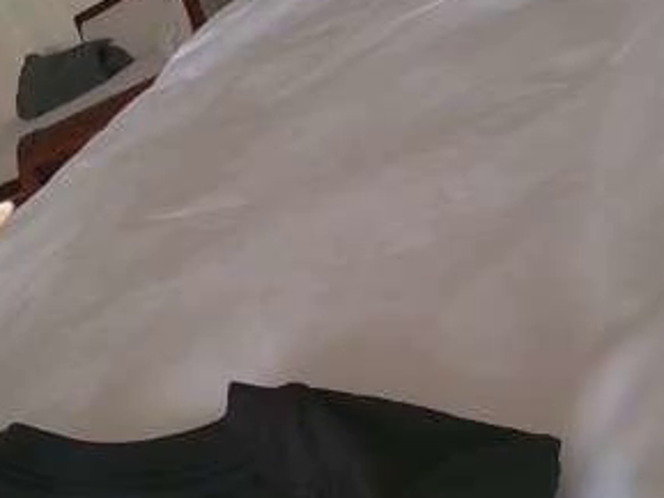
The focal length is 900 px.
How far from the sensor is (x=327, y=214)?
466 mm

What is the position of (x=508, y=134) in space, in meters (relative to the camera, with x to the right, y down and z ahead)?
(0.086, -0.055, 0.438)

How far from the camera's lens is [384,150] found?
1.667 feet

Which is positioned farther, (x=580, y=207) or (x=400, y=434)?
(x=580, y=207)

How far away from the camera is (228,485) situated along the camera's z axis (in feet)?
0.948

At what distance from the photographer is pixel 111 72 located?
141.57 inches

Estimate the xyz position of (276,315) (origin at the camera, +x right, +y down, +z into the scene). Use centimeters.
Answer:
(-2.4, 3.0, 39.4)

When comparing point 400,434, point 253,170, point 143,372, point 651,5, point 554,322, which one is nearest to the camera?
point 400,434

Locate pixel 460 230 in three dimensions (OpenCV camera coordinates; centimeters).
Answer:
(5.4, -0.7, 37.7)

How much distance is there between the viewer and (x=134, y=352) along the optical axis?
0.435m

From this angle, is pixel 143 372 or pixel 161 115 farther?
pixel 161 115

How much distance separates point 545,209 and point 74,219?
44.6cm

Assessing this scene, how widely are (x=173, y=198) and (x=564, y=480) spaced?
0.433 m

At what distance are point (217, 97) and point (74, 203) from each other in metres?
0.160

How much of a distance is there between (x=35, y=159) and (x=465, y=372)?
151.9 centimetres

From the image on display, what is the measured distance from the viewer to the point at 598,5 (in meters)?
0.547

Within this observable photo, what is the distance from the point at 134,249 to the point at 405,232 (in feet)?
0.775

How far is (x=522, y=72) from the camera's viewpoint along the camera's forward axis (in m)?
0.510

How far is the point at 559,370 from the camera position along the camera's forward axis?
0.272 m

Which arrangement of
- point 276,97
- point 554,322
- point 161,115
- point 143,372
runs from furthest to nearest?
point 161,115
point 276,97
point 143,372
point 554,322

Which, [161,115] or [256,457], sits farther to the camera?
[161,115]

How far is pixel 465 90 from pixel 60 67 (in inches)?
131.40

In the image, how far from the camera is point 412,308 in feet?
1.124
